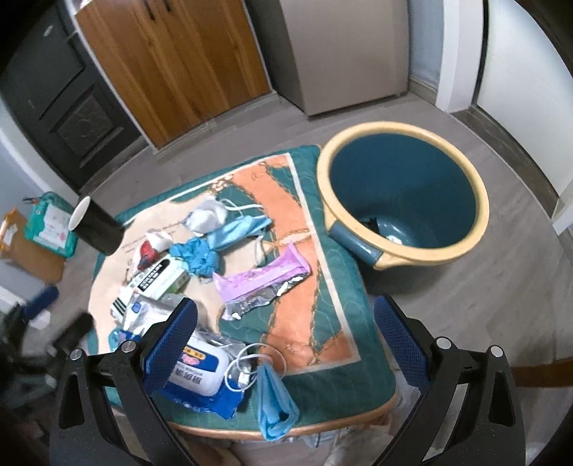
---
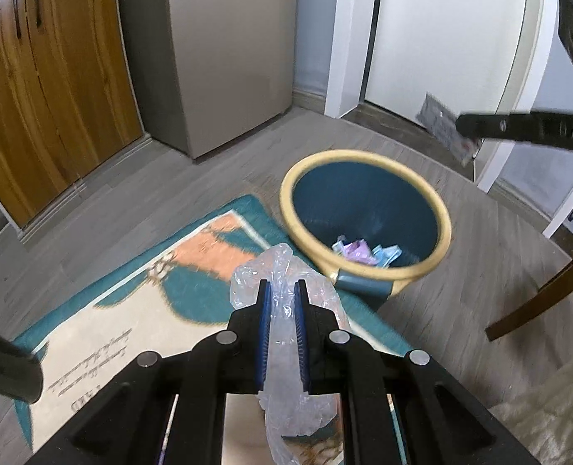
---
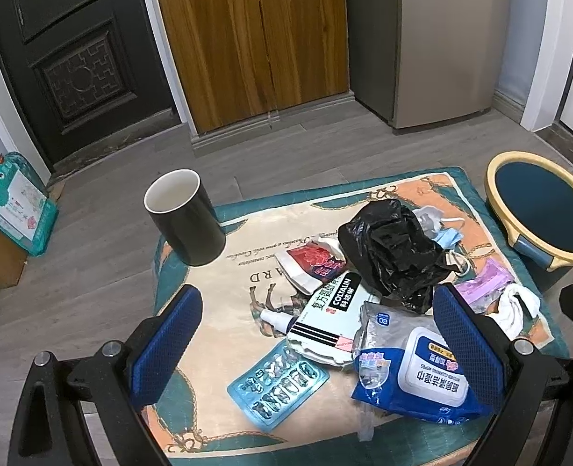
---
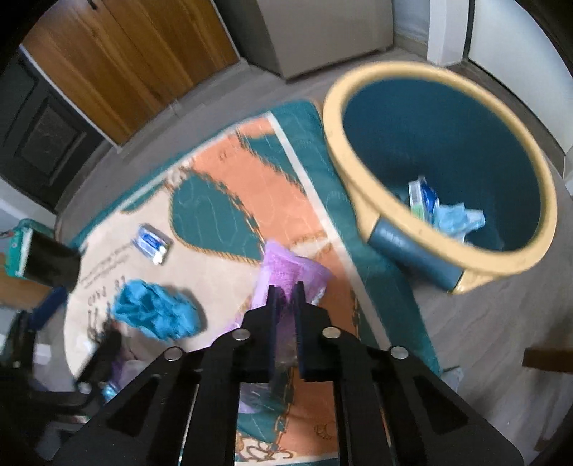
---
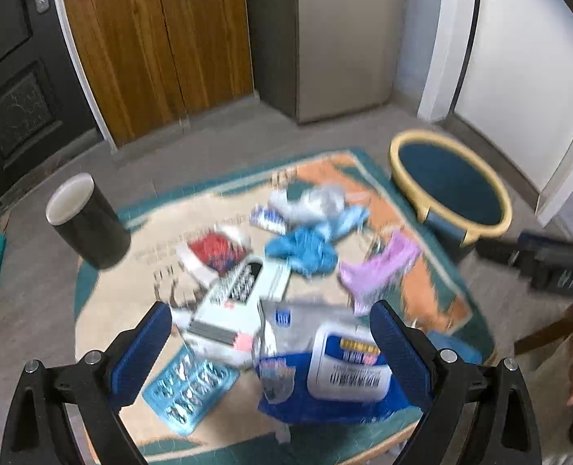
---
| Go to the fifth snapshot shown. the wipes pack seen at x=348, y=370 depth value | 17.3 cm |
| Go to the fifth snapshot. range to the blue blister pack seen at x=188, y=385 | 20.3 cm |
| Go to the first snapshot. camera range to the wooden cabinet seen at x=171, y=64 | 56.3 cm |
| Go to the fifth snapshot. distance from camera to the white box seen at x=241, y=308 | 22.0 cm |
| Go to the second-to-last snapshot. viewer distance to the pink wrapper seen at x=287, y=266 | 13.5 cm |
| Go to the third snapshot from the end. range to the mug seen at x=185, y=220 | 33.5 cm |
